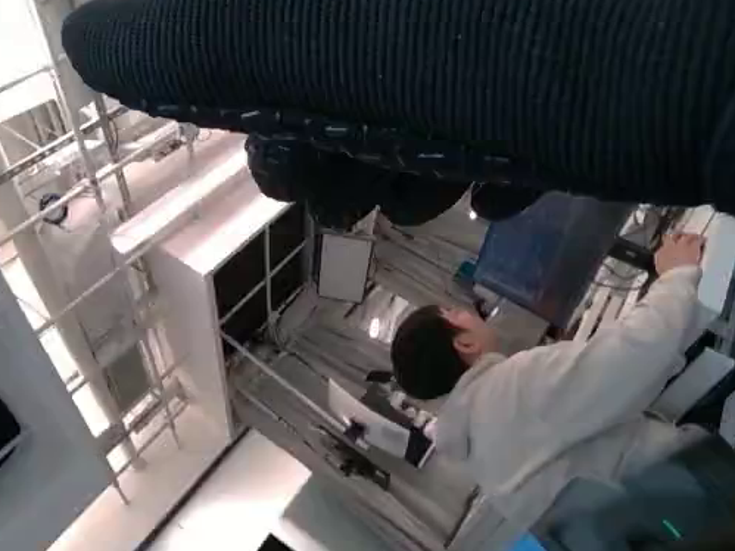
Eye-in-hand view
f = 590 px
Q: Compute the norm of the vector from the spot at pixel x=722, y=74 to the glove @ x=461, y=61.
A: Somewhere around 2.4 centimetres.
Q: Work out how far the glove @ x=461, y=61 is from the camera's viewpoint.
A: The glove @ x=461, y=61 sits about 6.4 centimetres away.
Q: I need the actual distance from the spot at pixel x=442, y=69 to the spot at pixel x=318, y=22, not the on-screen one.
A: My estimate is 1.6 centimetres.
Q: Is the spot at pixel x=318, y=22 nearer than 3.8 centimetres to the camera or not? (yes/no)
A: no
Q: Kindly provide the distance between the spot at pixel x=659, y=44 and the spot at pixel x=629, y=179.
A: roughly 1.3 centimetres
Q: In the actual world, the spot at pixel x=408, y=64 is how far from the spot at pixel x=414, y=118?
A: Around 0.6 centimetres.
